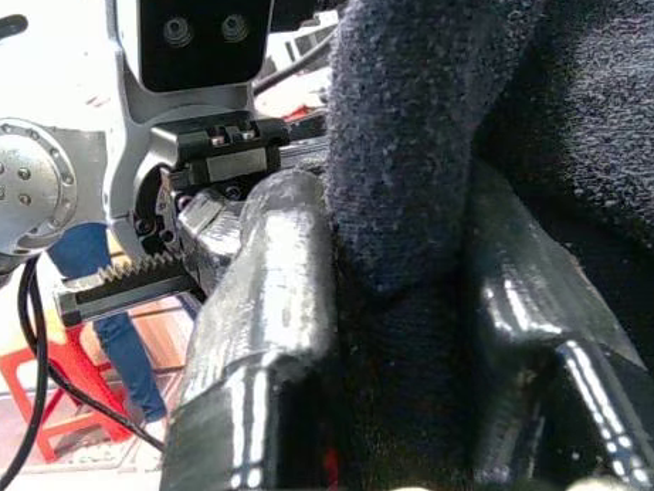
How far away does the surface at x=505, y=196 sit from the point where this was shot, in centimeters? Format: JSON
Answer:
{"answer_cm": 7.9}
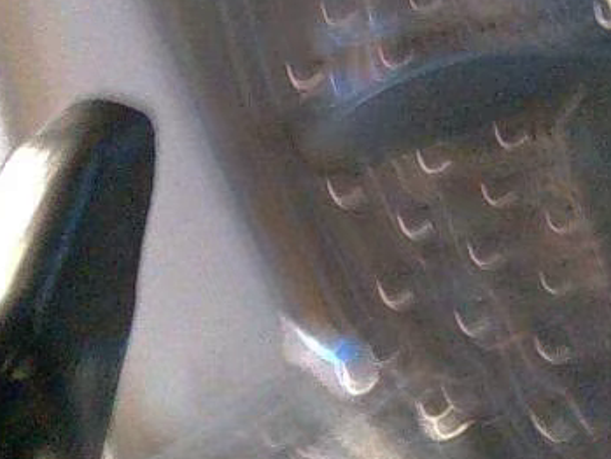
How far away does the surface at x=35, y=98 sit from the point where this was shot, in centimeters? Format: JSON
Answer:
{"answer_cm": 22.9}
